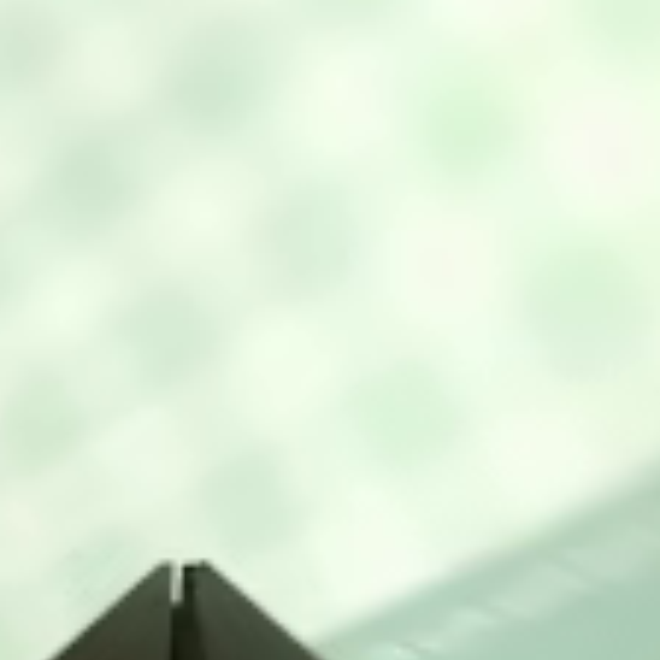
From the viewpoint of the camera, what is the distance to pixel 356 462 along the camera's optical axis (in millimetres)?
542

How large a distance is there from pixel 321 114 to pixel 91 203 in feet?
0.372

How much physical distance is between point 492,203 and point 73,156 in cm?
19.1

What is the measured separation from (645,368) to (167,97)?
0.749ft

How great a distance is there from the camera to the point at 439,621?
1.713 ft

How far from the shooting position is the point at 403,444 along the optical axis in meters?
0.535

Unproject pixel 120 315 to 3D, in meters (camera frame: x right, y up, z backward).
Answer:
(-0.091, 0.006, -0.585)

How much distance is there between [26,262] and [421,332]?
18.9cm

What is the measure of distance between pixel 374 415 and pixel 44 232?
176 mm

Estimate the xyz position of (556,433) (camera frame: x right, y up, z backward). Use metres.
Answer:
(0.083, -0.038, -0.513)

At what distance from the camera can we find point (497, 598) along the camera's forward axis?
1.683 ft

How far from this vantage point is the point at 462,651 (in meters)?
0.517

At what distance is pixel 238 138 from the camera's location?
566 mm

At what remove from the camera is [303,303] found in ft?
1.816

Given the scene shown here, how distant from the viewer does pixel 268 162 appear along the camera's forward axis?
1.840 ft

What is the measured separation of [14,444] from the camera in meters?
0.602

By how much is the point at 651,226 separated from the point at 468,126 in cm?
7.9

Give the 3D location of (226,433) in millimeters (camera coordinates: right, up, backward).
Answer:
(-43, -43, -564)
